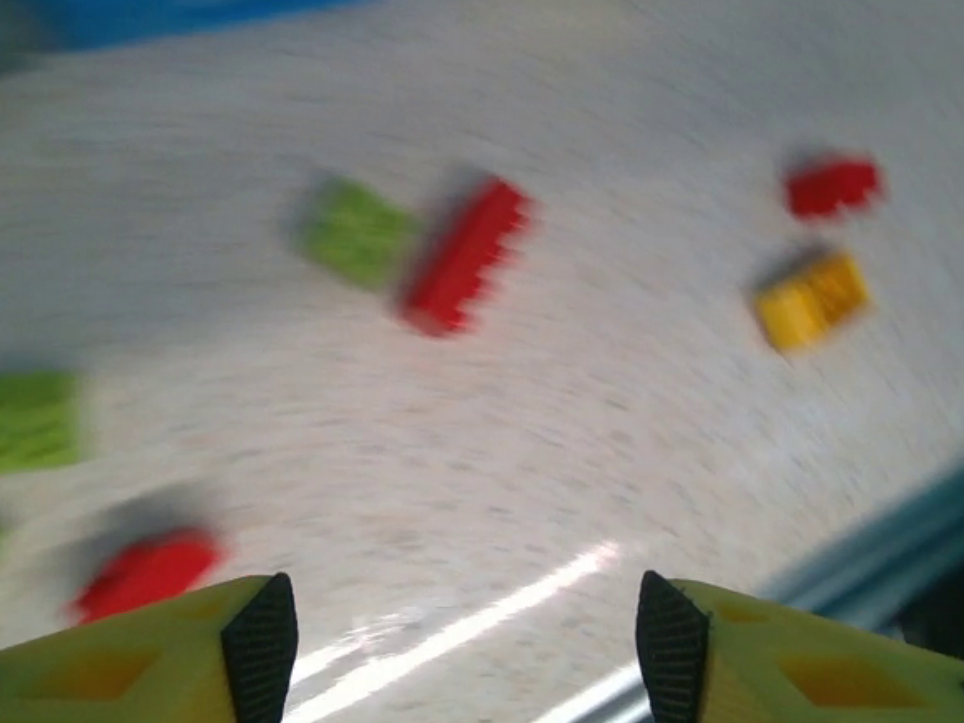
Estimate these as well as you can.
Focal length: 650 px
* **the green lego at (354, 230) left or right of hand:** left
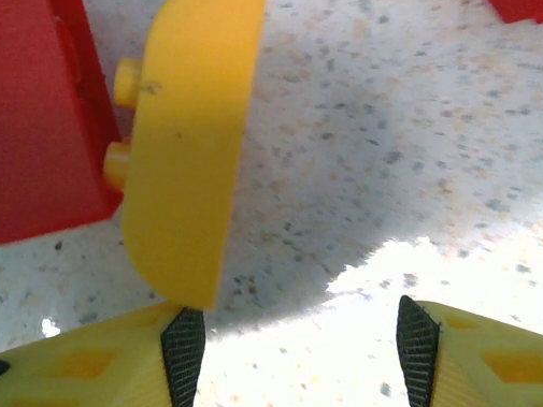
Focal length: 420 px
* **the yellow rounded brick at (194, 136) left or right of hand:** left
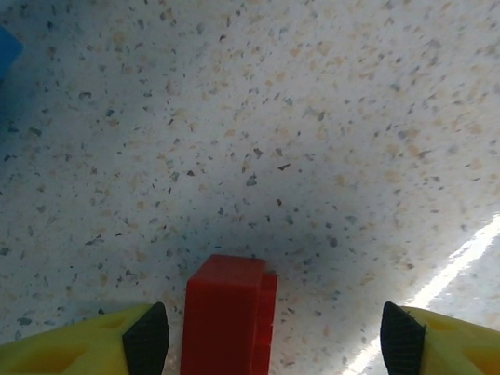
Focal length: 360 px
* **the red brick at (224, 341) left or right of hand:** left
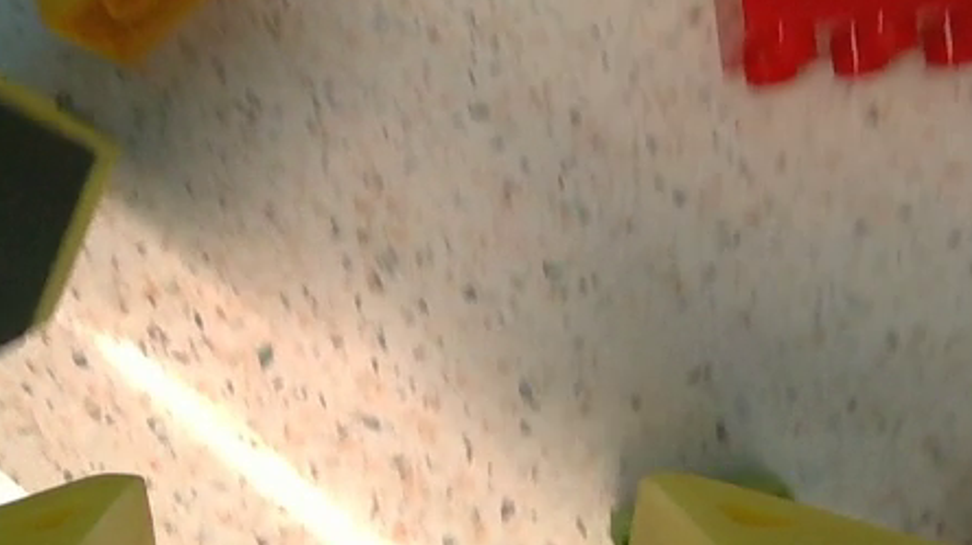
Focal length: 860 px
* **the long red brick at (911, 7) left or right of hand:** right
